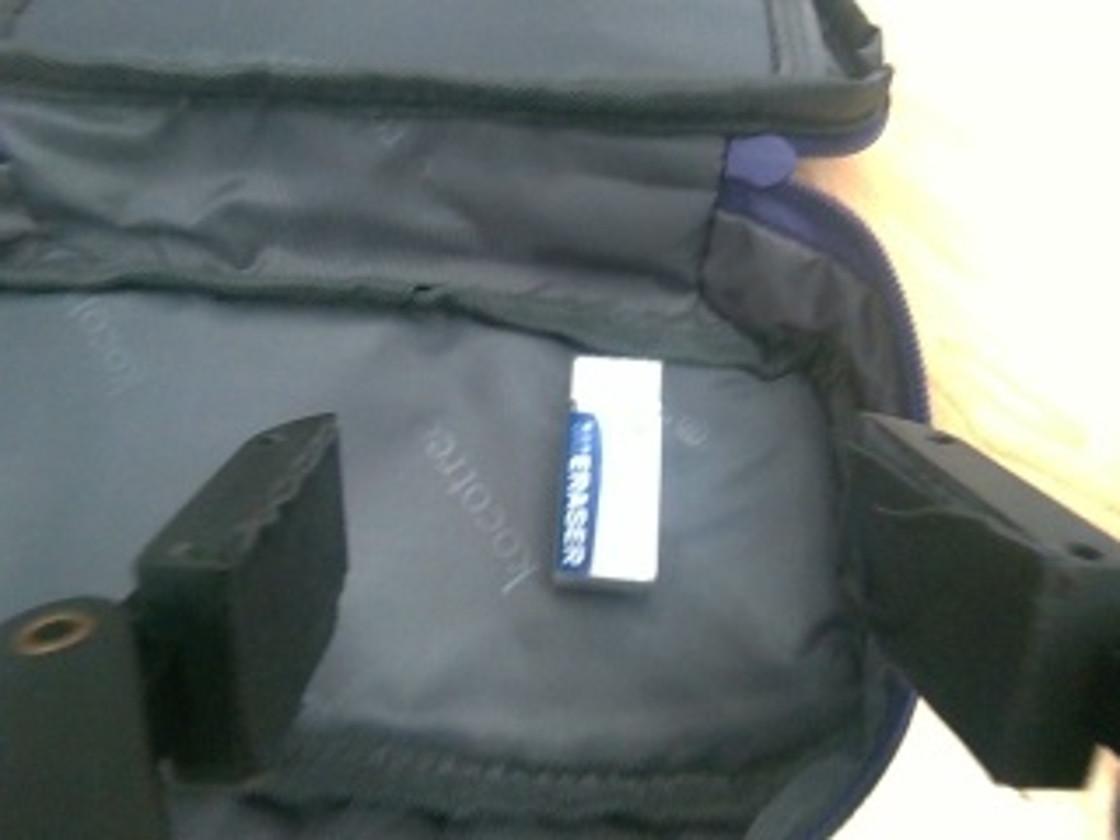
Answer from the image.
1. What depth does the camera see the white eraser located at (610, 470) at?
~138 millimeters
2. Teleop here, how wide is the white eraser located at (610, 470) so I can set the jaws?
~17 millimeters
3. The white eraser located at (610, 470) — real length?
~43 millimeters
